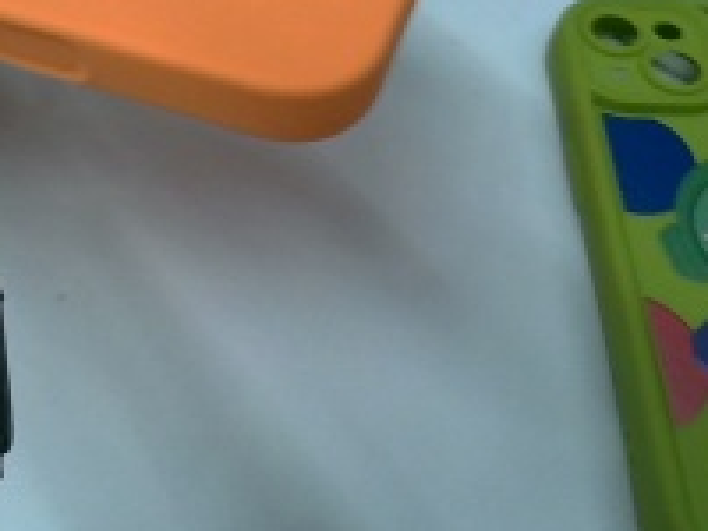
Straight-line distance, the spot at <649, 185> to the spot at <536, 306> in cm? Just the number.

4

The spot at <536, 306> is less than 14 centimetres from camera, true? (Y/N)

N.

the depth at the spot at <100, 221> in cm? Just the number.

18

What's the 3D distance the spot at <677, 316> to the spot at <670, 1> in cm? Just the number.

10

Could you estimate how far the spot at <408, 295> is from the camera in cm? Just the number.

18

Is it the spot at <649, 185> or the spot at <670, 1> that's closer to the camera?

spot at <649, 185>

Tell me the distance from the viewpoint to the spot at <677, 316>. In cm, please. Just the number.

16

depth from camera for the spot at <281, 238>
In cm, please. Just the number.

18

